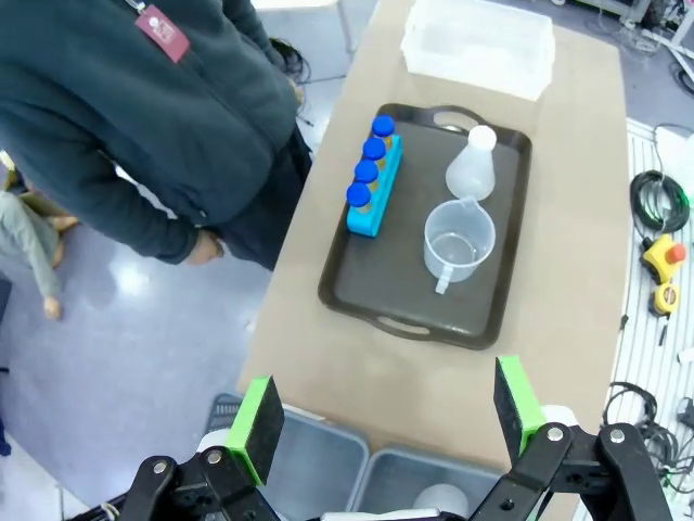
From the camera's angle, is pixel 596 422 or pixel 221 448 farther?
pixel 596 422

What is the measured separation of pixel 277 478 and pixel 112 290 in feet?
5.441

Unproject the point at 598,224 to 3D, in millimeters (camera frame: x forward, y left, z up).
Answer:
(601, -440, 76)

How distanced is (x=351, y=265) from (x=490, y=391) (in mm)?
300

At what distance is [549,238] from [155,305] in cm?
169.4

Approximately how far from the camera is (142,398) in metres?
1.605

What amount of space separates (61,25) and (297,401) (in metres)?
0.630

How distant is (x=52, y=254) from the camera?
1.827m

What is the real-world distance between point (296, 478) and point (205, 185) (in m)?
0.496

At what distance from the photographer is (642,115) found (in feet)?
5.166

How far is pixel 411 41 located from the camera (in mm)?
693

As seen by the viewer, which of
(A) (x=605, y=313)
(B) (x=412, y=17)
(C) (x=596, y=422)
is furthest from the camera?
(B) (x=412, y=17)

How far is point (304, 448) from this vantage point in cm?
57.3

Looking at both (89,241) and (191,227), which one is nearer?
(191,227)

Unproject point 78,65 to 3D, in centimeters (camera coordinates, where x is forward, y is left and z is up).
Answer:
(34.8, 32.6, 24.2)

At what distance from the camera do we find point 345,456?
1.842ft

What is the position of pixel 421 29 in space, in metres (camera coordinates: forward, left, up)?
(0.728, -0.152, 0.506)

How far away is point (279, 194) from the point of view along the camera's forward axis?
82.1cm

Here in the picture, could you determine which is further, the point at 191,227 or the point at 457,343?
the point at 191,227

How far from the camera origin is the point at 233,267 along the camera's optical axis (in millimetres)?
1715

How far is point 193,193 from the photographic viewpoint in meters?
0.619

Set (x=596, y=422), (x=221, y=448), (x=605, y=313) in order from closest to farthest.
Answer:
(x=221, y=448) < (x=596, y=422) < (x=605, y=313)

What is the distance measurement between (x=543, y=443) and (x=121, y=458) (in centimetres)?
206.9
